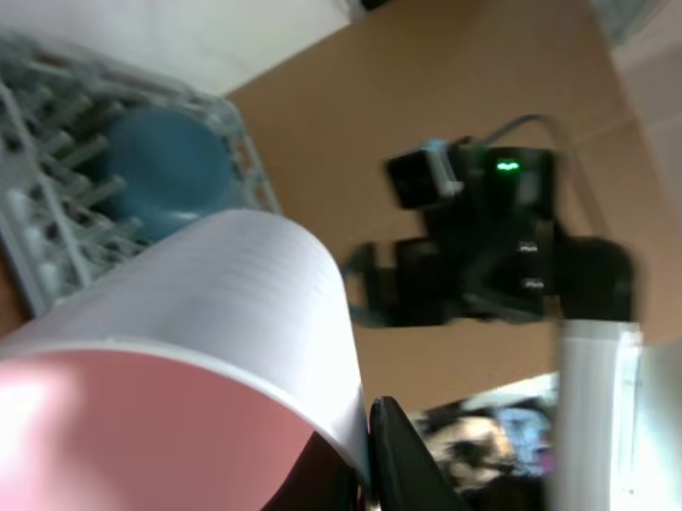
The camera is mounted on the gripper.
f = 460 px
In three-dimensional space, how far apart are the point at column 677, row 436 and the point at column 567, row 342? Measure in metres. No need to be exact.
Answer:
3.52 m
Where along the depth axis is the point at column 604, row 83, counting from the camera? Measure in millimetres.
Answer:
795 mm
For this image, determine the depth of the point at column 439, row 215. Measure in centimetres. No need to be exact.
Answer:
34 cm
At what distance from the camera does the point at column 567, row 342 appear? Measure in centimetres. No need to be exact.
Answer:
36 cm
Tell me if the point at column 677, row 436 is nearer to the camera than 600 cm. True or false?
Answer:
True
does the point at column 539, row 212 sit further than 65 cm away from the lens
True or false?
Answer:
False
